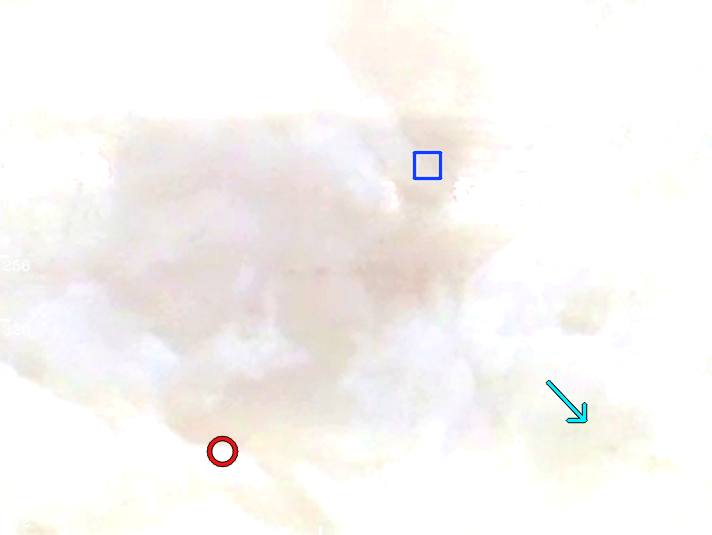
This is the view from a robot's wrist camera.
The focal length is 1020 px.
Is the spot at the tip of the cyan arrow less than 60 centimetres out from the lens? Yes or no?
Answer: Yes.
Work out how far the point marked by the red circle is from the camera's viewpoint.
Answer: 25.1 centimetres.
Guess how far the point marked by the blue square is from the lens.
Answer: 24.1 centimetres.
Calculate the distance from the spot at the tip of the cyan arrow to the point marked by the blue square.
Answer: 7.2 centimetres.
